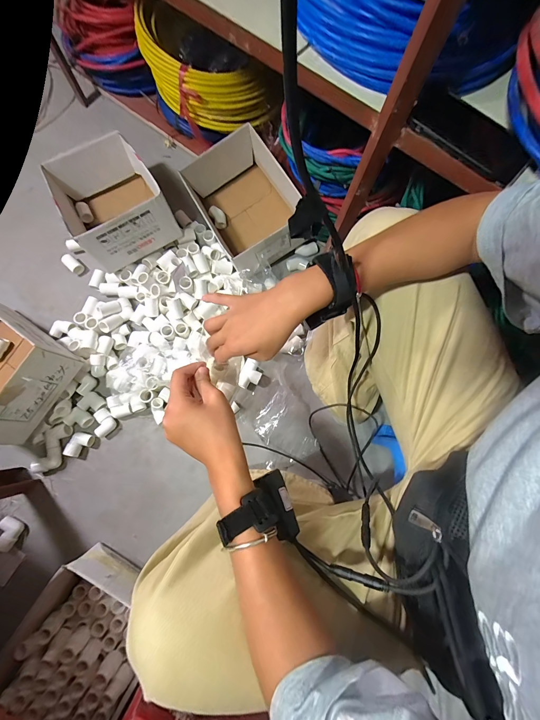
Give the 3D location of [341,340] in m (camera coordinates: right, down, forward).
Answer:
(0.119, -0.032, 0.496)

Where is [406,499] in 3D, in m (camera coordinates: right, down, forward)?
(0.165, 0.168, 0.359)

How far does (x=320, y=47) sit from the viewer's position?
43.6cm

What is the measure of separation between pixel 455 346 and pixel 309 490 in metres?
0.39

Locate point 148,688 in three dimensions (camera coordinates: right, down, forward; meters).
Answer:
(-0.104, 0.283, 0.256)

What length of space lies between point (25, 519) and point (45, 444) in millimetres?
164

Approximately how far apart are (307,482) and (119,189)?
3.033 ft

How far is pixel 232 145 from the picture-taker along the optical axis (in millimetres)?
796

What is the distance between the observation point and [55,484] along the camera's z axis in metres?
0.68

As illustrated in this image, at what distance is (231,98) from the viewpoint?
2.517 ft

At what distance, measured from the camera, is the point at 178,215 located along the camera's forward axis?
825mm

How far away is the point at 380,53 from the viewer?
40.6 cm

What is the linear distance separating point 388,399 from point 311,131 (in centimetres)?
66.2

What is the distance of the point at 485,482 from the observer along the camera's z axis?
0.25 metres

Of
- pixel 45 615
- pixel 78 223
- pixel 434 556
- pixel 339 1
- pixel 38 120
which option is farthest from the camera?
pixel 38 120

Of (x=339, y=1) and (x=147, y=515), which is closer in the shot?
(x=339, y=1)

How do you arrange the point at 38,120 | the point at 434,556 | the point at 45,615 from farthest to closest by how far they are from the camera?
1. the point at 38,120
2. the point at 45,615
3. the point at 434,556

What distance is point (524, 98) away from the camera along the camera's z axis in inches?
15.25

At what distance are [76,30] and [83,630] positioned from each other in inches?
57.68

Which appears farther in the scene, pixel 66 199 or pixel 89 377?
pixel 66 199

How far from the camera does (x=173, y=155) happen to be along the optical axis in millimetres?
907

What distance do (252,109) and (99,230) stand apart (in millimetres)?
528

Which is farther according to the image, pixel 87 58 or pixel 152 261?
pixel 87 58
